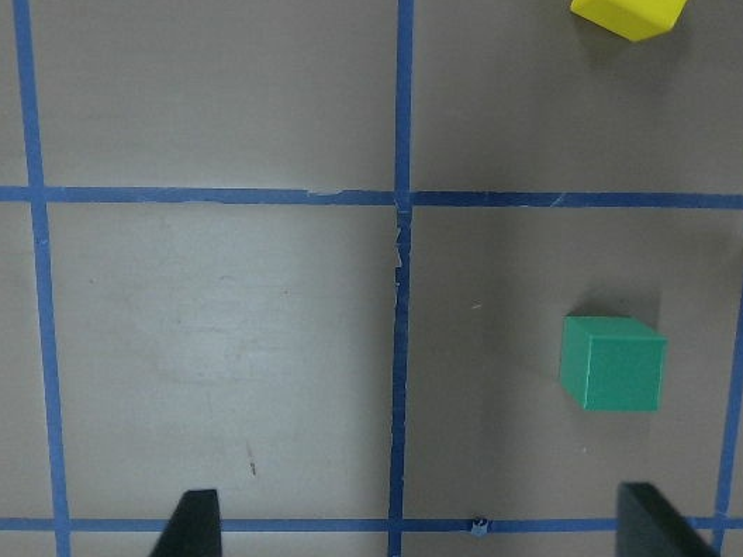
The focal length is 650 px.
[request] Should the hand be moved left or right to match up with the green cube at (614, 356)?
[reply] Looks like right.
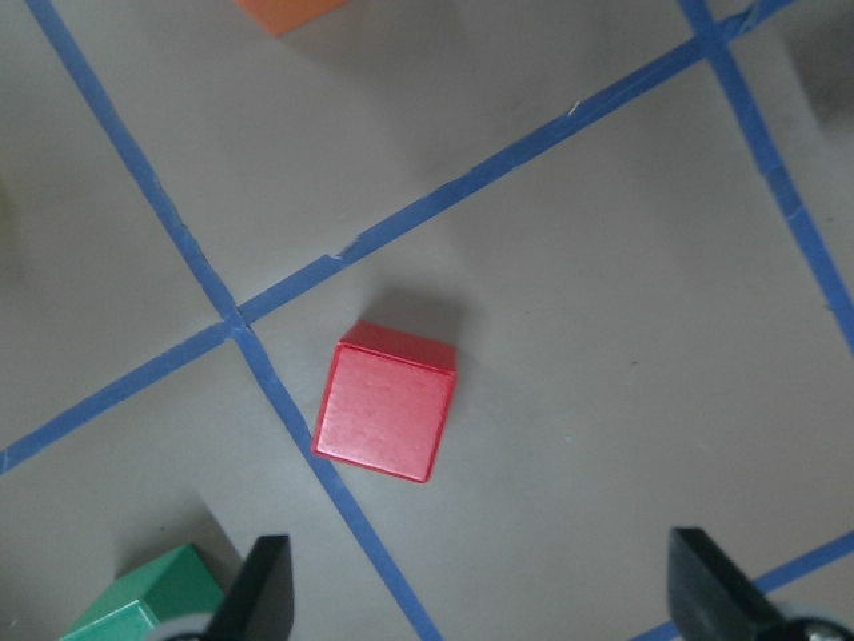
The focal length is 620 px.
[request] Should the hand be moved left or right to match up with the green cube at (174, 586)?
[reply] Looks like left.
